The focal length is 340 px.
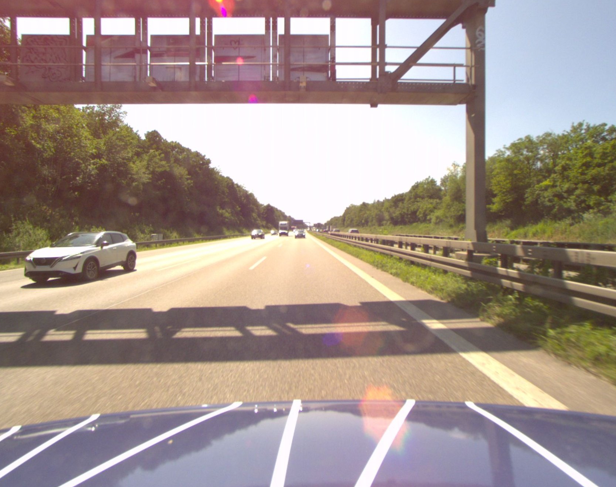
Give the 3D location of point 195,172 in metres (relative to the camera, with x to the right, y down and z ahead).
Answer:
(-23.07, -14.35, 66.59)

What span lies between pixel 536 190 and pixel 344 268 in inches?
1587

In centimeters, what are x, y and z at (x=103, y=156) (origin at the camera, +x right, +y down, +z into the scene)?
(-2445, -1033, 3870)

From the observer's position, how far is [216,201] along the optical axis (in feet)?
250

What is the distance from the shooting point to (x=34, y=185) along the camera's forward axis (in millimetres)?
31080

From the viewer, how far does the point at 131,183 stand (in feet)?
136

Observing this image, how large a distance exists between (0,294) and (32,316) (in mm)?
4200

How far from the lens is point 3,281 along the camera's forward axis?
11.9 metres

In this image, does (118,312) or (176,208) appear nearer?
(118,312)

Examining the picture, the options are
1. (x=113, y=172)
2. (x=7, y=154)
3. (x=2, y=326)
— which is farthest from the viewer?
(x=113, y=172)

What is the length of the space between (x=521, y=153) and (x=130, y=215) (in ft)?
170

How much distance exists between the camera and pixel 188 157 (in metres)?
65.6

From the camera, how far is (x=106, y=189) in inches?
1383

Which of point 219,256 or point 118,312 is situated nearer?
point 118,312

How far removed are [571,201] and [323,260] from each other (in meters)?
35.8

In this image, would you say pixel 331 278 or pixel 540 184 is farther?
pixel 540 184

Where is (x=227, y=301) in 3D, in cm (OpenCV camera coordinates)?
(-193, 135, 787)

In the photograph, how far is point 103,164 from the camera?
35190 mm

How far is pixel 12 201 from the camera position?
24.4 metres

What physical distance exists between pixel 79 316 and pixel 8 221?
22469 millimetres

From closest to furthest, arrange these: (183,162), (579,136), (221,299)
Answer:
(221,299) < (579,136) < (183,162)

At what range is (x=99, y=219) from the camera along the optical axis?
35.4 metres

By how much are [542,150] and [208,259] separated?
154ft
